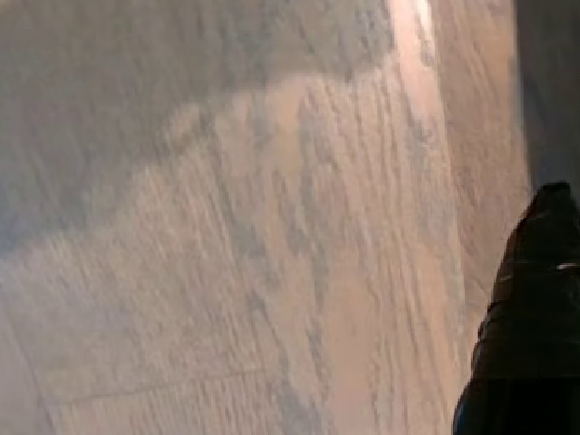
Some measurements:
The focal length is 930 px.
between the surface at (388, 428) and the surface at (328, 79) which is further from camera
the surface at (388, 428)

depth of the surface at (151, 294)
approximately 0.57 meters

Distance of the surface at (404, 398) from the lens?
approximately 0.59 meters

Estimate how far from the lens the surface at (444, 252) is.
approximately 0.55 meters

